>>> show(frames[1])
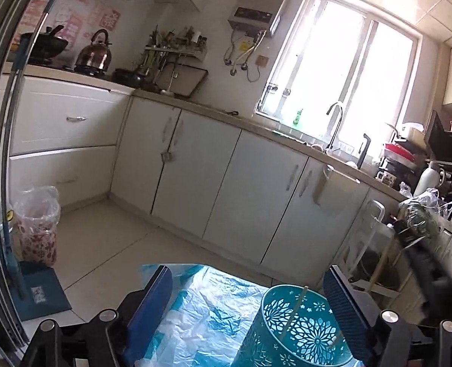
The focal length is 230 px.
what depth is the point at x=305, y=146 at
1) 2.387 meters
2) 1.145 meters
2)

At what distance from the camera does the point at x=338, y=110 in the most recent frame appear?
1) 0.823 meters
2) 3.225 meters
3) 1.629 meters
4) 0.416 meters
3)

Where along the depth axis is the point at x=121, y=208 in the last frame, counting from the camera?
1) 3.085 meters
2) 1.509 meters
2)

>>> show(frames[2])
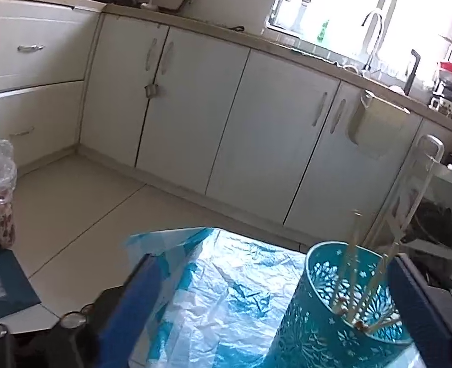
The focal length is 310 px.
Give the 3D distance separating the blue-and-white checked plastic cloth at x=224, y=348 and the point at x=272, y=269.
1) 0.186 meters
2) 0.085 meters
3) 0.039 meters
1)

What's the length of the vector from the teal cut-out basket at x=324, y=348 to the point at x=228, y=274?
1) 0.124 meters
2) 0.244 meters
2)

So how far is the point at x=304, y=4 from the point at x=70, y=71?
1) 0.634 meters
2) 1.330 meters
2)

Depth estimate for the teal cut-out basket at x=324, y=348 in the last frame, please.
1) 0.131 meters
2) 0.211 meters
2)

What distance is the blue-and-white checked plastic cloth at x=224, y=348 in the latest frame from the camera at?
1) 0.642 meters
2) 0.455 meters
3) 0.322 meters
3)

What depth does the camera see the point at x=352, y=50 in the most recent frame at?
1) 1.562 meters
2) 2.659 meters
1)

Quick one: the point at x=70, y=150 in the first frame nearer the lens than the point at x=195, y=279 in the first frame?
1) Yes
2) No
2)

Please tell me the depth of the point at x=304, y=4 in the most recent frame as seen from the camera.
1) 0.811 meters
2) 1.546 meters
2)

